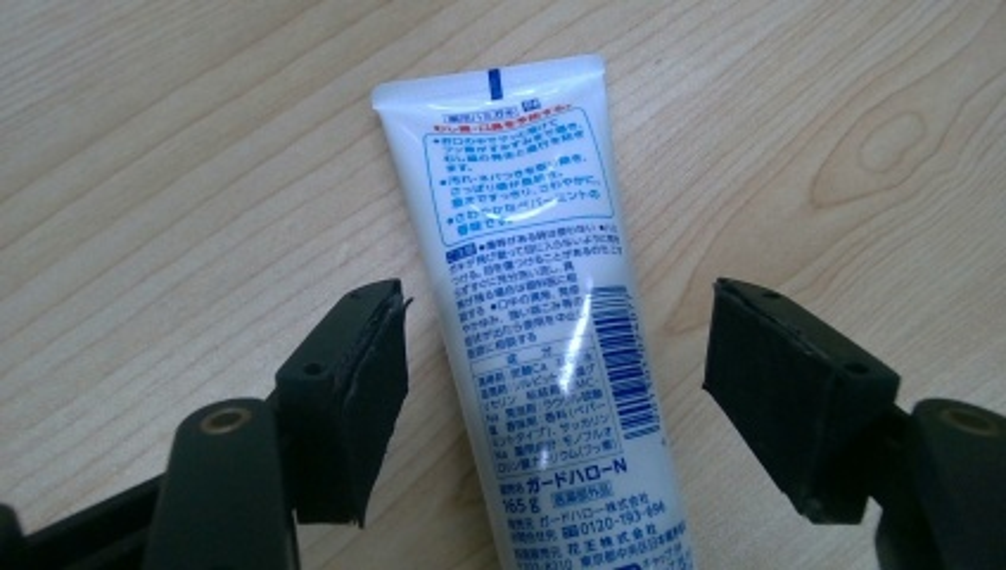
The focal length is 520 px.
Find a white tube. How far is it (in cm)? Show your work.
Pixel: (539, 312)
Endpoints: (448, 342), (637, 308)
Apparent size = sqrt((637 - 448)^2 + (342 - 308)^2) = 192 px
Real size: about 4.2 cm
Depth = focal length * real size / apparent size = 520 * 4.2 / 192 = 11.4 cm
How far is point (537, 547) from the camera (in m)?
0.098
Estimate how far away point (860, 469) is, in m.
0.071
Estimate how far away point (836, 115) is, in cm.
14.9
